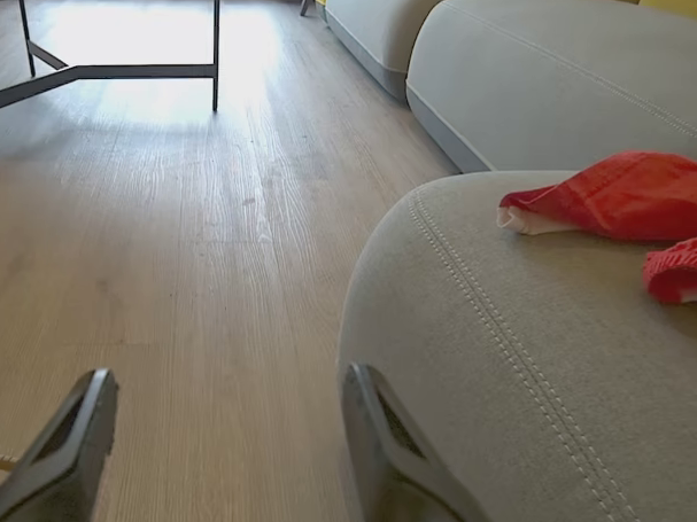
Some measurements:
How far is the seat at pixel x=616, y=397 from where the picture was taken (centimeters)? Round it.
Roughly 31cm.
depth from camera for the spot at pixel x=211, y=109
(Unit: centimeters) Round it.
171cm, roughly.
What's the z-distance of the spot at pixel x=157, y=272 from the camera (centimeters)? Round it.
Its depth is about 96cm.
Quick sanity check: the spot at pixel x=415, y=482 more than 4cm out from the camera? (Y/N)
Y.
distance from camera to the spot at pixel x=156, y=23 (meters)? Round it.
2.60m or so.
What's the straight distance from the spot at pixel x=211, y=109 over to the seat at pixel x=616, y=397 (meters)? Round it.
Looks like 1.59m.
